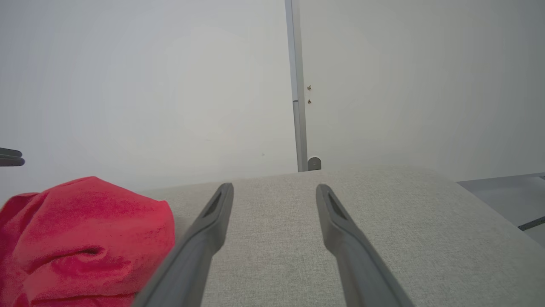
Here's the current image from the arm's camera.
Question: depth of the wall @ x=149, y=85
[cm]
Answer: about 55.0 centimeters

Question: In terms of distance to the camera, which is greater: the point at x=428, y=228 or the point at x=275, y=114?
Answer: the point at x=275, y=114

Question: I want to know how far the point at x=101, y=85 is from the camera. [cm]
Answer: about 54.4 centimeters

Question: Tell me how far it is between the point at x=428, y=228 and the wall @ x=149, y=85. [cm]
Answer: about 65.4 centimeters

